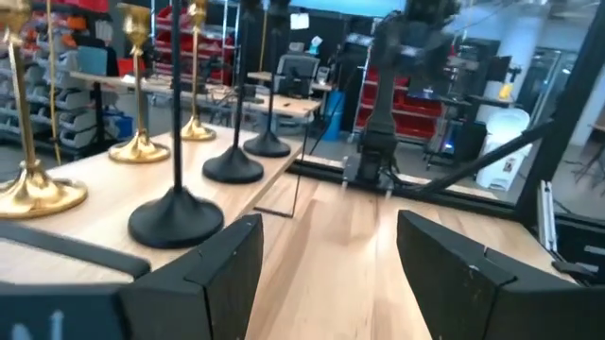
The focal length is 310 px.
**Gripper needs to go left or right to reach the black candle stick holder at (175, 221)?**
Confirmed: left.

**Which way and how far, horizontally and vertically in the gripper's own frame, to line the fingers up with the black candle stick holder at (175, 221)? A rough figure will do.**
The gripper should go 10 centimeters left and 5 centimeters down.

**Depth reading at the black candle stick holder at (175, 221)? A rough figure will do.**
I'd say 21 centimeters.

